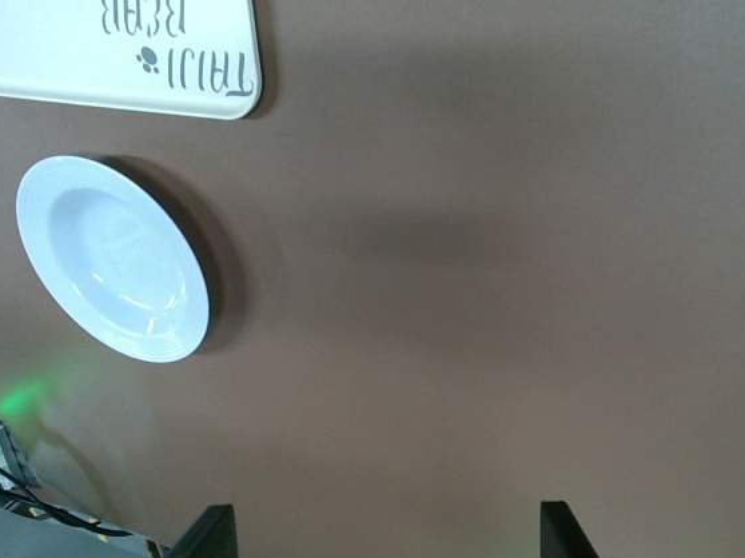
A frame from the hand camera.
If the hand keeps moving straight where it points, how far until the fingertips are level with the tray at (160,56) in inches? Digits only. Answer: 10.7
How far left or right of the fingertips is the tray at (160,56) in inches? Answer: 7.7 left
What up/down adjustment of the end effector, in its own frame, centers it on the tray at (160,56) in inches? Answer: 9.5 up
